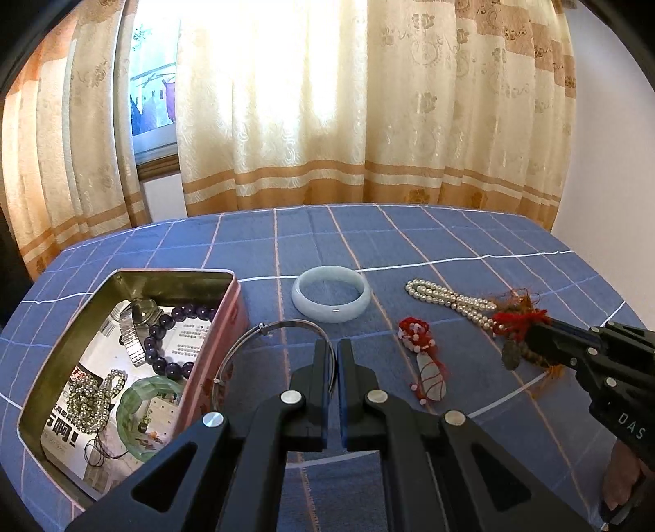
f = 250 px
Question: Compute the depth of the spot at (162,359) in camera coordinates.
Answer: 0.153m.

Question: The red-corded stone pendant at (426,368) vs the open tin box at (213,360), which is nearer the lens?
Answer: The open tin box.

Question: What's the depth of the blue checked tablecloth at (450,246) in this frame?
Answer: 0.330m.

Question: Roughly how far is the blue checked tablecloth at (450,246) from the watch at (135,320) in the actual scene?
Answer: 0.394m.

